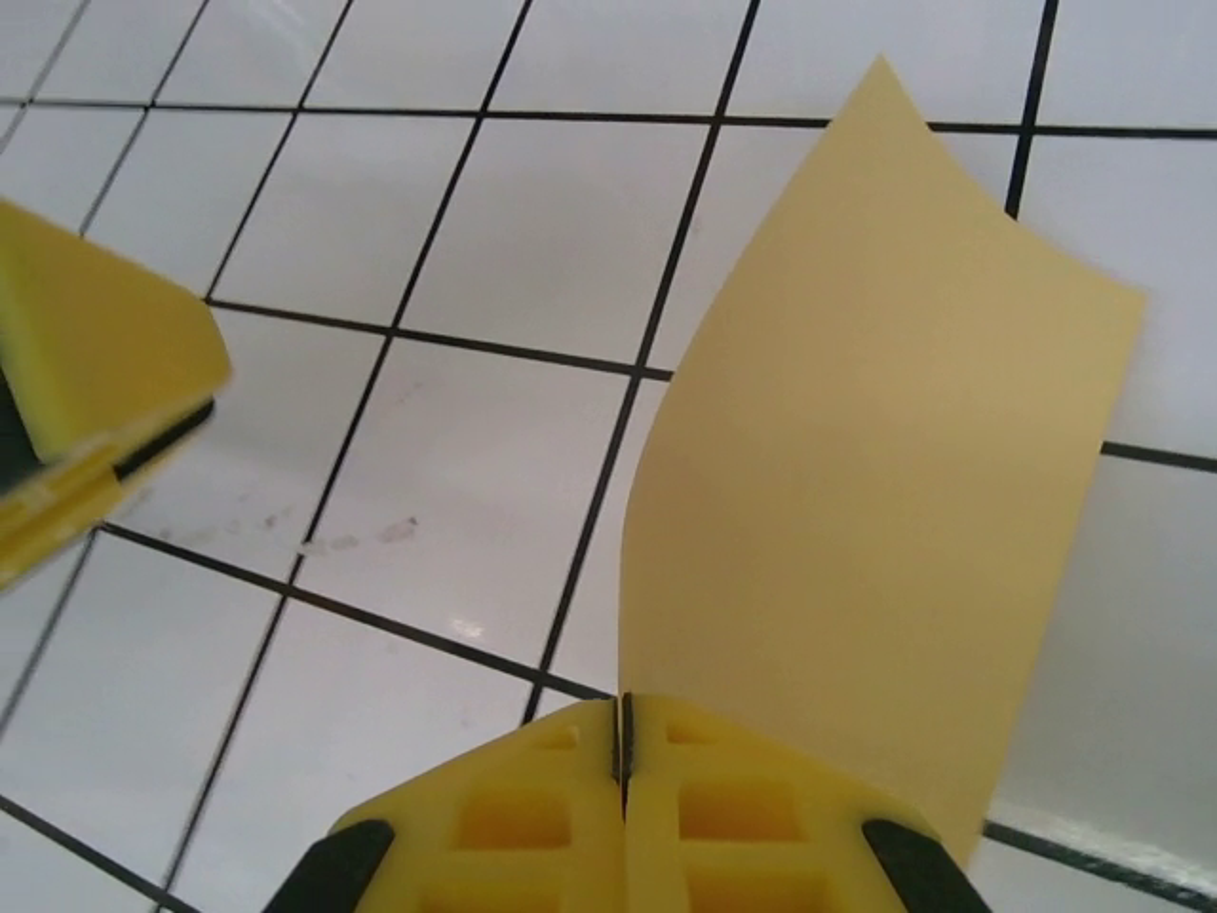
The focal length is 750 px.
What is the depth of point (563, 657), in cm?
22.1
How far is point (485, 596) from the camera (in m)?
0.235
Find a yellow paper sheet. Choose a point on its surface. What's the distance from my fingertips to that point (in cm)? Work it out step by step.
Where the fingertips would meet: pixel (624, 741), depth: about 9.3 cm
Yellow paper sheet: pixel (871, 447), depth: about 21.1 cm
Forward = object depth - fingertip depth = 21.1 - 9.3 = 11.8 cm
Right of the fingertips: about 7.2 cm
Down from the fingertips: about -3.9 cm
Distance = sqrt(forward^2 + right^2 + down^2) = sqrt(11.8^2 + 7.2^2 + (-3.9)^2) = 14.4 cm
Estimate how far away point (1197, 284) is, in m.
0.201
